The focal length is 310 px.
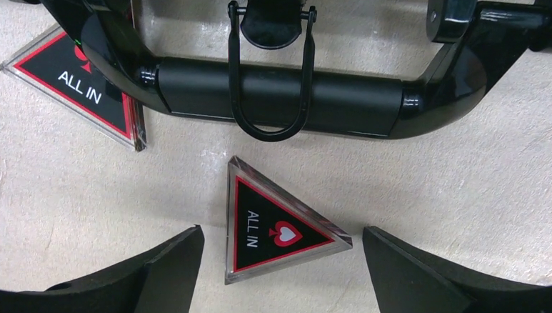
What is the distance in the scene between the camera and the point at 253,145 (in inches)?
5.67

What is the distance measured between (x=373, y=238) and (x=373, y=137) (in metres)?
0.04

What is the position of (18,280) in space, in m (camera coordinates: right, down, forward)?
(-0.162, 0.078, 0.200)

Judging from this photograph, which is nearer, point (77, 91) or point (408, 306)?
point (408, 306)

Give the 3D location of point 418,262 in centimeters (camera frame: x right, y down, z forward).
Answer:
(4.2, 3.1, 8.9)

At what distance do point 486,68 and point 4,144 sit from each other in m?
0.22

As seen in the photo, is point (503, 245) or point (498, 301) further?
point (503, 245)

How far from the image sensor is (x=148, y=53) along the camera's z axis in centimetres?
11.6

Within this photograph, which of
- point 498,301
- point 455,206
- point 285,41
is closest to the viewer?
point 498,301

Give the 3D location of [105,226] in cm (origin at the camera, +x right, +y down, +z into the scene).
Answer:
(-9.4, 3.9, 17.4)

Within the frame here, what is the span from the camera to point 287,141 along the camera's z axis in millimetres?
141

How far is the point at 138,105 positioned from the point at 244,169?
5.6cm

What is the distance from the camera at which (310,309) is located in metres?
0.17

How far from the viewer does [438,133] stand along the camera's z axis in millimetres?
129

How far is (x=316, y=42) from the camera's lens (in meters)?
0.12

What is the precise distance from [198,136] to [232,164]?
0.84 inches

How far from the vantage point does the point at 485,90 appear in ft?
0.31

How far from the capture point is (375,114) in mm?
109

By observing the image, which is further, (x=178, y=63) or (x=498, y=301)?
(x=178, y=63)

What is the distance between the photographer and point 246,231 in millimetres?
153

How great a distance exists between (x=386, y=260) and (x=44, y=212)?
0.18 meters

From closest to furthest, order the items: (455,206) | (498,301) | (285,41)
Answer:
(498,301) → (285,41) → (455,206)

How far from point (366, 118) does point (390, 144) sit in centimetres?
2.9
